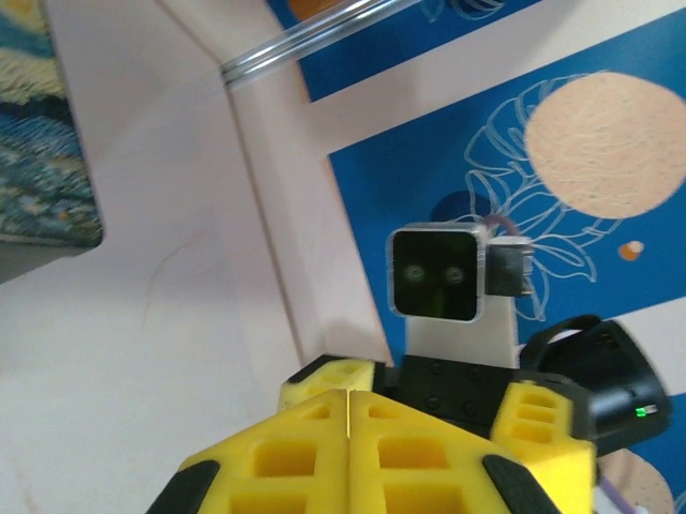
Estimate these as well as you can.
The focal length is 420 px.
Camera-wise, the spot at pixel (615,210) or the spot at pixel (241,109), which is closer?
Of the spot at pixel (615,210) and the spot at pixel (241,109), nearest the camera position is the spot at pixel (615,210).

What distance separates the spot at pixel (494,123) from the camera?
The camera's distance to the spot at pixel (494,123) comes out to 28.0 inches.

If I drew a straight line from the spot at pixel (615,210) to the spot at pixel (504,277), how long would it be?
Straight-line distance, the spot at pixel (615,210) to the spot at pixel (504,277): 23.2 inches.

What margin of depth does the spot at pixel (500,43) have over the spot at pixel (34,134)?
How much farther the spot at pixel (500,43) is than the spot at pixel (34,134) from the camera: 19.9 inches.

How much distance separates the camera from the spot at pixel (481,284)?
Seen from the camera, the spot at pixel (481,284) lies at a depth of 7.1 inches.

